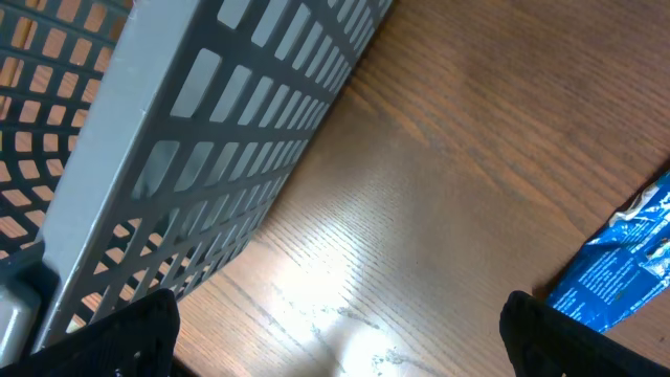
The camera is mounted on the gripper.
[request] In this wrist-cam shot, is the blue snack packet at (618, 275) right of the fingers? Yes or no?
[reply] Yes
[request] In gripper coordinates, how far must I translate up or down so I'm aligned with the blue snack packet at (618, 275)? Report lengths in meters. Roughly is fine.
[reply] down by 0.11
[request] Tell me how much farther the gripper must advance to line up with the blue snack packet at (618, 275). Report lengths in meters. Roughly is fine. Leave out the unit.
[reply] 0.14
